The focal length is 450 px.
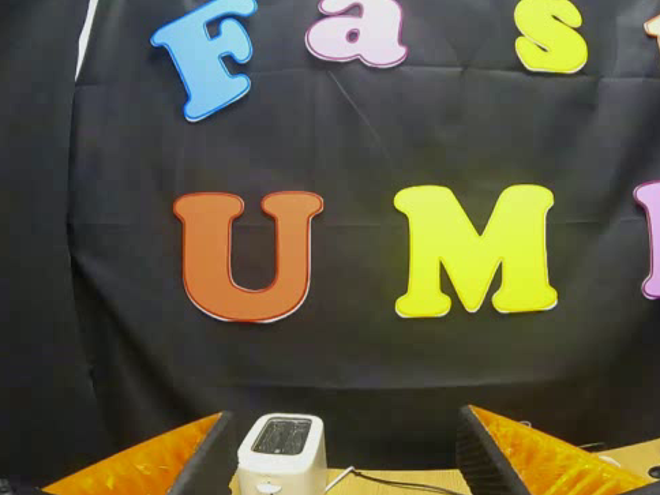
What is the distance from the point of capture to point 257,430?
66.8cm

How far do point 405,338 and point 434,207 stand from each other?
0.30 metres

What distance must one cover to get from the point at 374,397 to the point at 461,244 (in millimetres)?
396

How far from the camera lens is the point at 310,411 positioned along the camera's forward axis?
2.851ft

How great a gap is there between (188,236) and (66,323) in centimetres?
37.2

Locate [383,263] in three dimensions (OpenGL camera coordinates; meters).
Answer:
(0.103, -0.036, -0.829)

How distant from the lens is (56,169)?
0.81 m

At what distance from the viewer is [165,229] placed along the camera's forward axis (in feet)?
2.88

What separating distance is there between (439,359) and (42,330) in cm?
83.1

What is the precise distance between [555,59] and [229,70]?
2.327 ft

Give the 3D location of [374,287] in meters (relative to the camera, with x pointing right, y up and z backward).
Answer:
(0.085, -0.087, -0.833)

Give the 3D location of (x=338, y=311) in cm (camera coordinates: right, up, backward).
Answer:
(1.6, -14.3, -84.5)

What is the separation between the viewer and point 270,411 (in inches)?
34.63

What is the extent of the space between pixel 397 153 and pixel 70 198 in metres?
0.76

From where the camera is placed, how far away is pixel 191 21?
841 mm

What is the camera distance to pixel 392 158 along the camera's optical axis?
0.82 m

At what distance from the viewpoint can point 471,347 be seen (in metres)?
0.82

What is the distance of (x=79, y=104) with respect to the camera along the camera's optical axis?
88.7 centimetres
